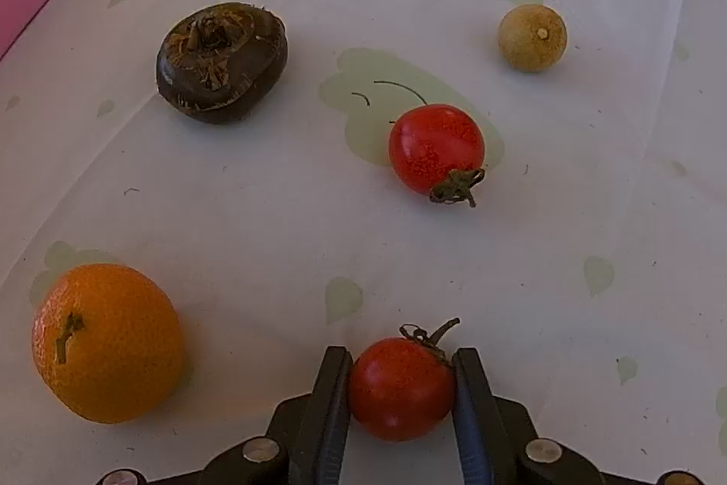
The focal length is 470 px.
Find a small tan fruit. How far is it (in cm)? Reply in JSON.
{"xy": [532, 38], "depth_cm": 15.1}
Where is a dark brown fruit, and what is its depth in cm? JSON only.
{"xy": [222, 62], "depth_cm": 13.3}
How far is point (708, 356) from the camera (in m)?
0.13
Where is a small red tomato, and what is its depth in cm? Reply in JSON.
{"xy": [400, 388], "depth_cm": 10.3}
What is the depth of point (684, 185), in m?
0.15
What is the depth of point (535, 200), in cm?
14.5
